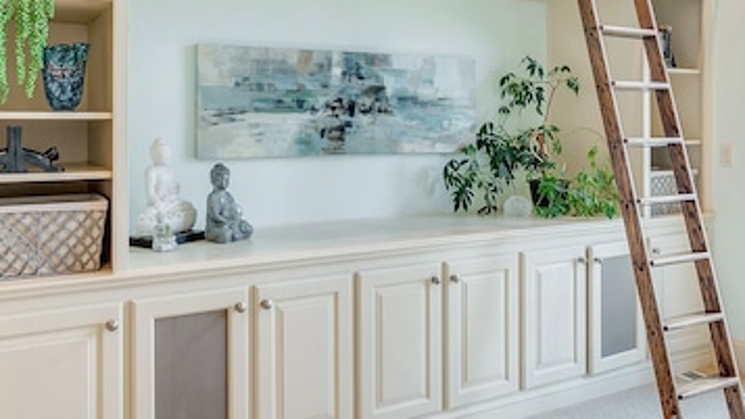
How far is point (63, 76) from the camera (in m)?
2.514
